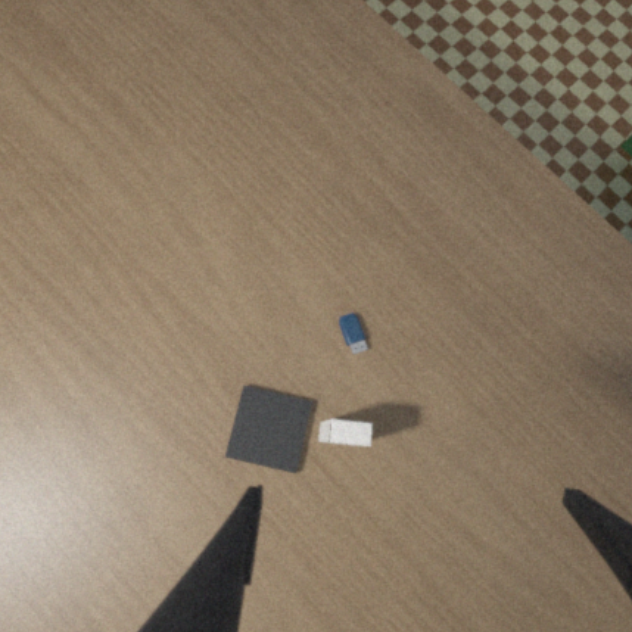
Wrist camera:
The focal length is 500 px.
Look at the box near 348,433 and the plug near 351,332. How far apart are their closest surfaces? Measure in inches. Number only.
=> 2.5
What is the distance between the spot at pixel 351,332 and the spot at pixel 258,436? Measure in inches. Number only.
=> 4.8
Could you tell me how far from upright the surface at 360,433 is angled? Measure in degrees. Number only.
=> 90
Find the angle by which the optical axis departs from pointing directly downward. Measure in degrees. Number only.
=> 16
